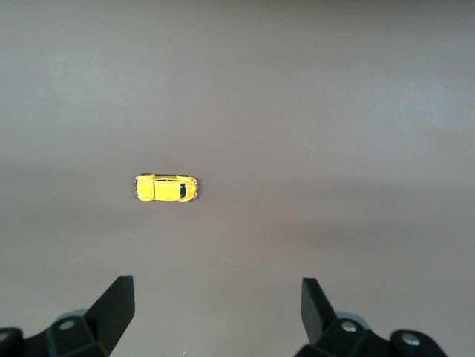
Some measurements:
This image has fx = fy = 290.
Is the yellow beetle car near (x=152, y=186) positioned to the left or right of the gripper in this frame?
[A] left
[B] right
[A] left

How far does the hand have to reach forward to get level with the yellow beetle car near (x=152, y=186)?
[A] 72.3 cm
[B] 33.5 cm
[B] 33.5 cm

